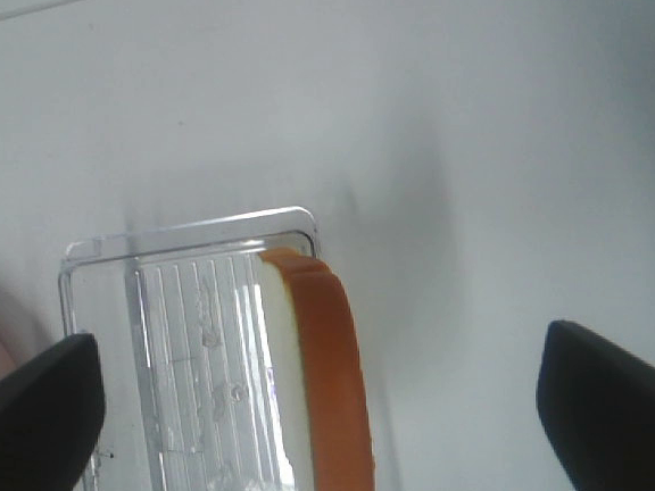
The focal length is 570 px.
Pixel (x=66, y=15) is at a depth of 33.7 cm.
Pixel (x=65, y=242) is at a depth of 34.1 cm.
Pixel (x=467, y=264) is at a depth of 30.2 cm.
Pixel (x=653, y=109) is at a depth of 28.5 cm.
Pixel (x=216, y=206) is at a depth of 32.4 cm.
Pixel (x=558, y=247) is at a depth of 29.4 cm.
